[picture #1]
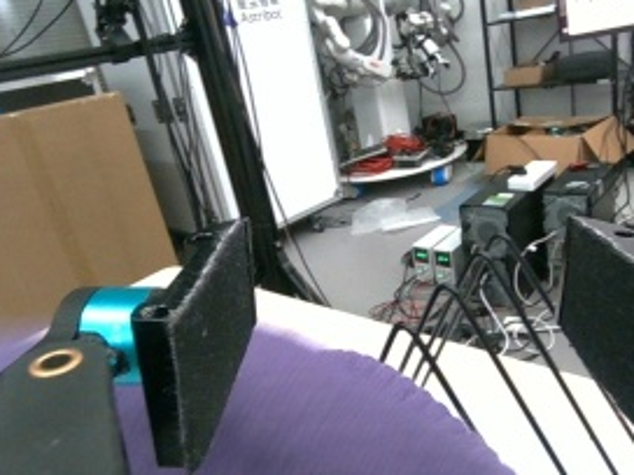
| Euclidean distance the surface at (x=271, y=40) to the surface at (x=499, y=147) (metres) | 1.2 |
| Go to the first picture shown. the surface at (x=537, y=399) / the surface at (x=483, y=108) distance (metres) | 3.1 |
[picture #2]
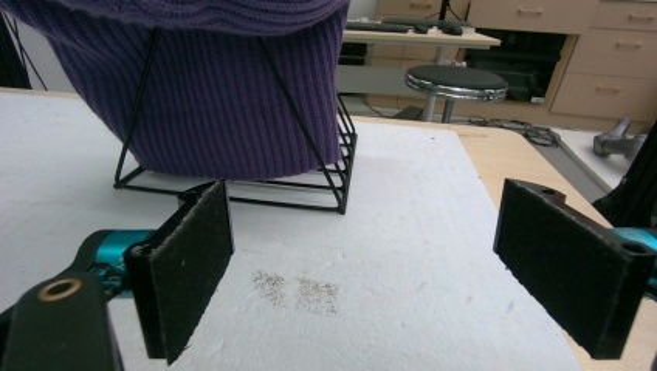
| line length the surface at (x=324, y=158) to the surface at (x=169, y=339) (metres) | 0.2 |
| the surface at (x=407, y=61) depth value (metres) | 2.2 |
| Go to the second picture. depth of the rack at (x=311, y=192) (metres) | 0.3 |
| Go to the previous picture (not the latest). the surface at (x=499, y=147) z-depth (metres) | 2.5 |
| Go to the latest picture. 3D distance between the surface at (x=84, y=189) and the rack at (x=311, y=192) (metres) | 0.2 |
